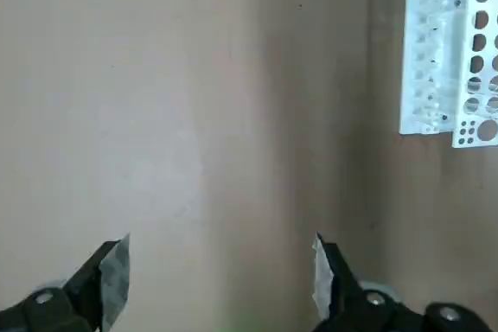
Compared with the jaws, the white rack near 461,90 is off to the right.
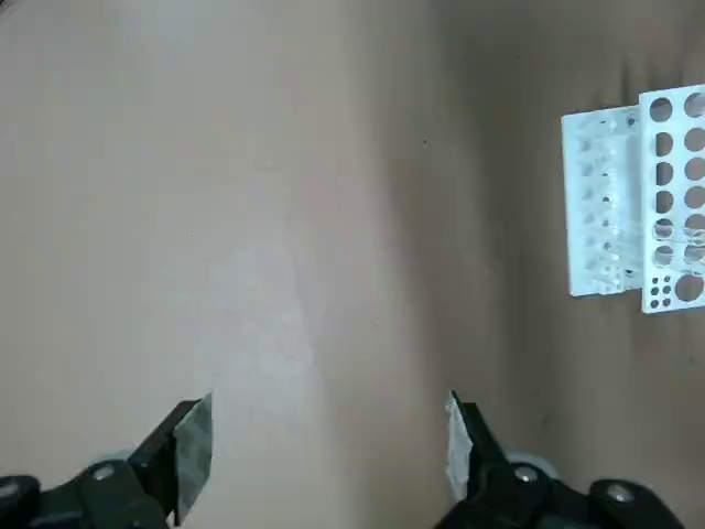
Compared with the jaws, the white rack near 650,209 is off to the right.
